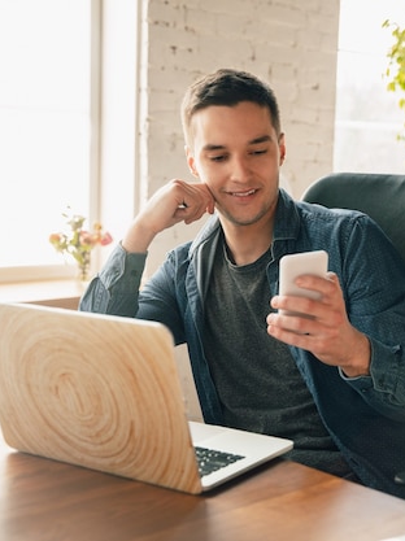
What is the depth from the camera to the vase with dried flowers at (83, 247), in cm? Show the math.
Opposite edges: (62, 211), (110, 244)
Physical size parallel to the image plane: about 20.1 cm
Apparent size = sqrt((110 - 62)^2 + (244 - 211)^2) = 58 px
Focal length: about 850 px
Distance = focal length * physical size / apparent size = 850 * 20.1 / 58 = 294.6 cm
